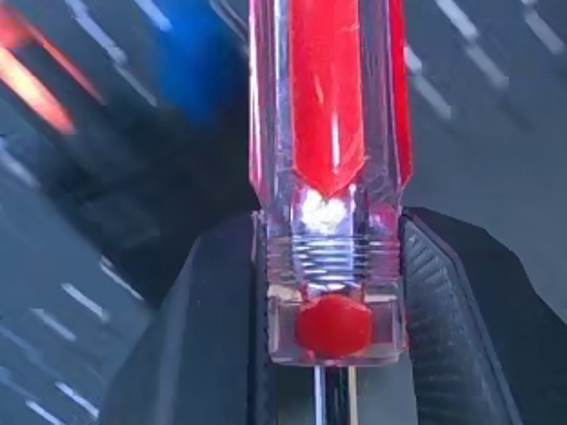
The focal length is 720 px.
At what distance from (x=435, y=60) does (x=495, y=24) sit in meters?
0.02

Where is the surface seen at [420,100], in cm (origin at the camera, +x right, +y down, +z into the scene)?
(5.1, -4.2, 26.7)

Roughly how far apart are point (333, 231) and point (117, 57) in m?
0.19

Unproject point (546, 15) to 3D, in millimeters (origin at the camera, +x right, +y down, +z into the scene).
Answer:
(91, -68, 244)

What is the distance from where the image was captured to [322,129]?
0.324 ft

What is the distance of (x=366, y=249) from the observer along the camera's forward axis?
0.10 metres

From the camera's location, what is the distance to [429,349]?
86 millimetres

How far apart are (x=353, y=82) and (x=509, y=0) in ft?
0.55

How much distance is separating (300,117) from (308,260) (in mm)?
20

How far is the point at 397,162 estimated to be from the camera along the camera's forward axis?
0.10m

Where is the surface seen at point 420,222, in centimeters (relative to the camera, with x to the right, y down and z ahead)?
(1.8, 0.1, 9.3)

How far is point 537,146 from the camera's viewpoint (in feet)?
0.90

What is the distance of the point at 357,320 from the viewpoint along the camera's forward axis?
3.74 inches

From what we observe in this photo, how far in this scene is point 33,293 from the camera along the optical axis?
1.065 ft

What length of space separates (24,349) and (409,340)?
0.29 m

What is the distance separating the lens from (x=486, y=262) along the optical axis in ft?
0.27

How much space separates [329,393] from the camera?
0.339ft

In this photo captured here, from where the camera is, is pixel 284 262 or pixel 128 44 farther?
pixel 128 44

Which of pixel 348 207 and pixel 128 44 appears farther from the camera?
pixel 128 44
